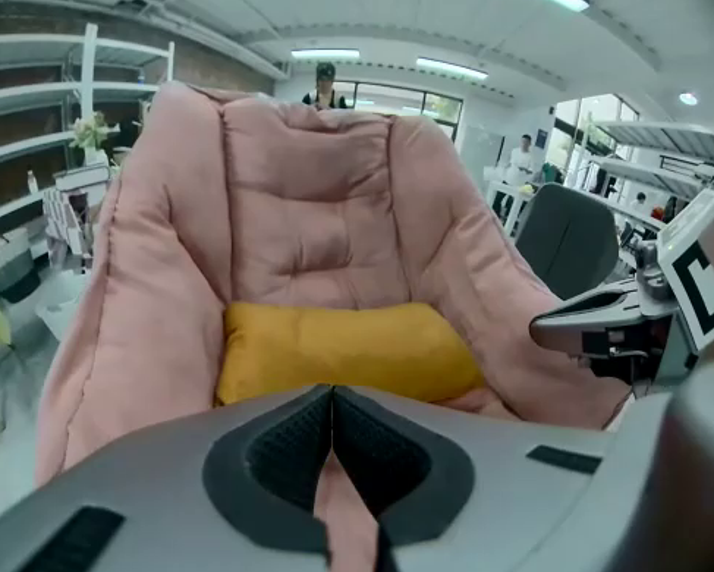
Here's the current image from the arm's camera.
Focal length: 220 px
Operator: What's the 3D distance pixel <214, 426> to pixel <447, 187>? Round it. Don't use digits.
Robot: fifty centimetres
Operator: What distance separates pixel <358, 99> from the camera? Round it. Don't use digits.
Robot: four hundred centimetres
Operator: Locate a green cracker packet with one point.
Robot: not in view
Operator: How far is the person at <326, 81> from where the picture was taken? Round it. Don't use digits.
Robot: one hundred forty-four centimetres
